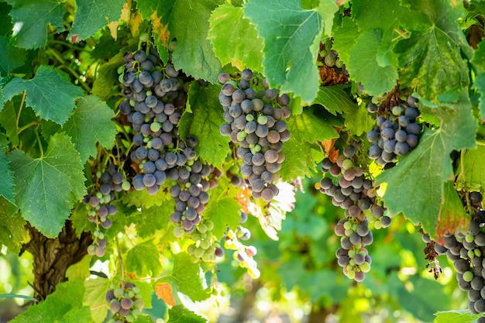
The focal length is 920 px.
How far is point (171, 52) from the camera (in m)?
1.256
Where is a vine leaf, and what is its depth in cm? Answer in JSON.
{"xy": [429, 166], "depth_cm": 100.8}
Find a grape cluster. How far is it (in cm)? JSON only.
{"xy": [163, 136], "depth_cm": 126.8}
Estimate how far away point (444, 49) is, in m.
1.034
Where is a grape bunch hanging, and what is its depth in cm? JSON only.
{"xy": [356, 209], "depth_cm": 118.1}
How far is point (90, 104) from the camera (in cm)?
126.0
